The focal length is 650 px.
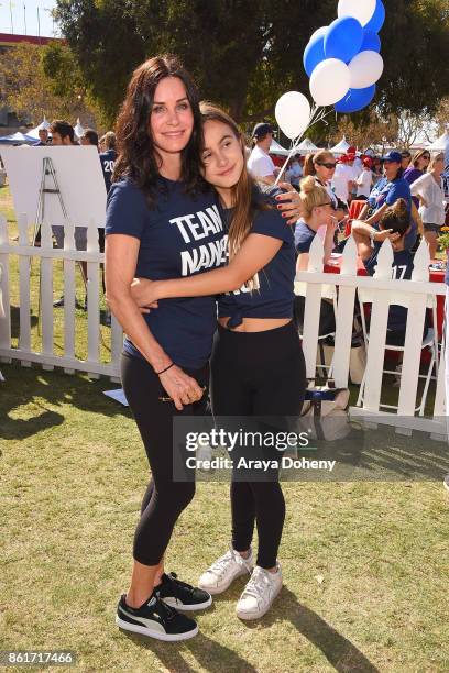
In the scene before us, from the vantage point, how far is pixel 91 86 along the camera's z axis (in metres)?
24.4

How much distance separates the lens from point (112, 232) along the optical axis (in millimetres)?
2000

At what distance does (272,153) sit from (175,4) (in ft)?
26.3

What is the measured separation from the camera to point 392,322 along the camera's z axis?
4.91 metres

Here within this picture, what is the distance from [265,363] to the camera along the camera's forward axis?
240 centimetres

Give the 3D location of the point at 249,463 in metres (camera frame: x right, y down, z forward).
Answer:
(0.10, 0.50, 2.54)

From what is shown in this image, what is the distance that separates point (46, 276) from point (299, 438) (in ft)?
8.49

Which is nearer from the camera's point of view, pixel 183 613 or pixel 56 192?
pixel 183 613

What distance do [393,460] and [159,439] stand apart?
2.35 m

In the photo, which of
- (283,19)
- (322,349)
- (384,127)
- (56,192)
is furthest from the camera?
(384,127)

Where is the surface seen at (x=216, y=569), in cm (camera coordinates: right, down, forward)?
(-4, 102, 283)

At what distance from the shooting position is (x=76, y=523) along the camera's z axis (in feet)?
10.8

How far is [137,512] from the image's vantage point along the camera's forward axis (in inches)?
135

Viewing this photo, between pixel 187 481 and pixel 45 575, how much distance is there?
1.02 m

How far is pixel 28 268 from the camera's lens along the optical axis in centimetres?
545

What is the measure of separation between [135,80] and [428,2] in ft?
82.4

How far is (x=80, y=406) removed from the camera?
4.86 m

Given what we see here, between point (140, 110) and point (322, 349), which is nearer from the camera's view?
point (140, 110)

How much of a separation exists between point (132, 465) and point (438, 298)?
8.97ft

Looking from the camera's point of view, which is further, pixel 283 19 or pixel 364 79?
pixel 283 19

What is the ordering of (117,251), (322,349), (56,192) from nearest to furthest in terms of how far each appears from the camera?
(117,251) < (322,349) < (56,192)

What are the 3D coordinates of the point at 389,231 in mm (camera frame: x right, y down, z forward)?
(1386, -885, 5453)

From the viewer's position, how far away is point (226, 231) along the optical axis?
7.52ft
